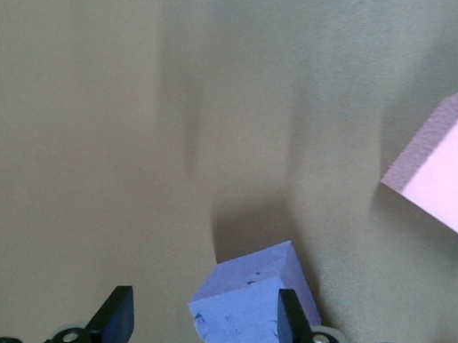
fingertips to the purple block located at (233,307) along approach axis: 2.8 centimeters
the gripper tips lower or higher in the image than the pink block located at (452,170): Lower
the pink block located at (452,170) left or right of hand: Right
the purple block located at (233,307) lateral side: Right
